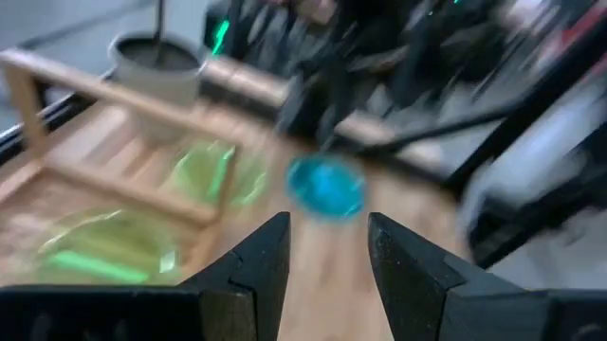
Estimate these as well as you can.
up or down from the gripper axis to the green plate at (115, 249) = down
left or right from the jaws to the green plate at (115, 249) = left
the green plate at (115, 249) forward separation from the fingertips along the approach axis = 0.22 m
